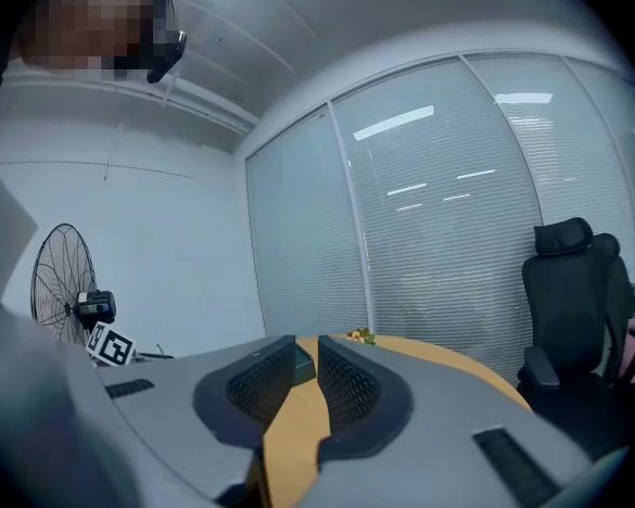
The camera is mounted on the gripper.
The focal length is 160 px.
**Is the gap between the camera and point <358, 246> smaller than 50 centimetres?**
No

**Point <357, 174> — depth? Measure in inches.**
The camera is 40.9 inches from point <357, 174>.

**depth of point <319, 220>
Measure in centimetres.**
Approximately 121.1 centimetres.

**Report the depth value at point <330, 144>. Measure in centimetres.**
Around 113.5 centimetres.

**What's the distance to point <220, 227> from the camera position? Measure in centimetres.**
I'd estimate 162.1 centimetres.

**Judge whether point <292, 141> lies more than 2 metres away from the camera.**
No

